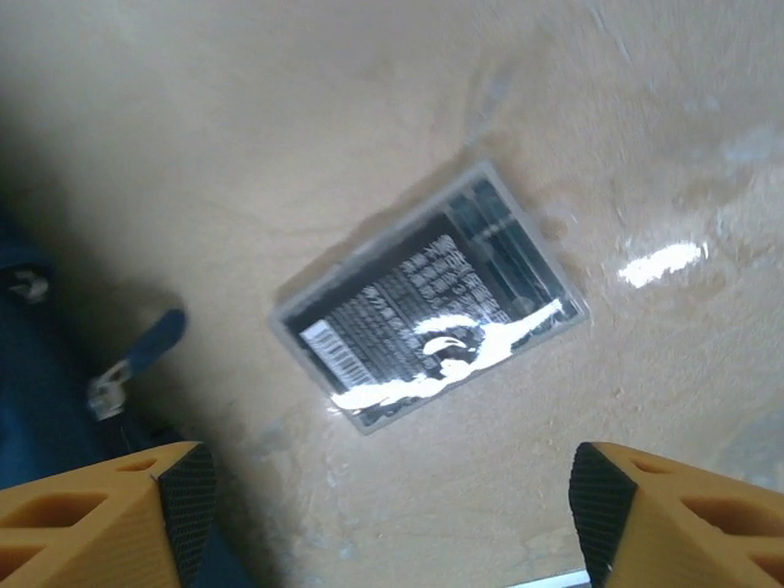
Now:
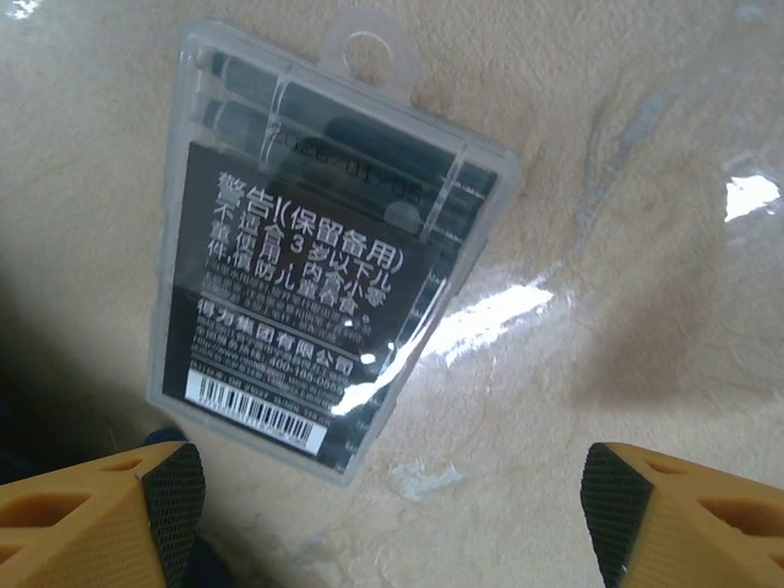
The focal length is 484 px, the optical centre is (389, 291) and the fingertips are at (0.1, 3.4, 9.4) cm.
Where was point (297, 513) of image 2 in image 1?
[264, 397]
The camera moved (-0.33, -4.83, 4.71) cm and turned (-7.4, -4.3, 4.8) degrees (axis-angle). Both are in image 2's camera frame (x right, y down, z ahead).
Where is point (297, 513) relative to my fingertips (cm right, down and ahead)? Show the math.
Match in image 1: (264, 397)
Lens distortion: small
Without the rotation = (264, 397) rotated by (7.4, 4.3, -4.8) degrees = (311, 340)
Parallax in y = 340 − 513 = -173 px
Pixels from centre = 340 − 291 = 49 px
Depth = (focal length × move down − pixels from centre × move ahead) / parallax = (484 × (-4.83) − 49 × 4.71) / (-173) = (-2337.72 − 230.79) / (-173) = -2568.51 / (-173) = 14.8 cm
Right of the camera = (x − centre x) × depth / focal length = (297 − 389) × 14.8 / 484 = -2.8 cm
Down from the camera = (y − centre y) × depth / focal length = (513 − 291) × 14.8 / 484 = 6.8 cm
From the fingertips = (right, down, depth) − fingertips = (-2.8, 6.8, 14.8) − (0.1, 3.4, 9.4) = (-2.9, 3.4, 5.4) cm
Would closing now pinch that exact spot? no
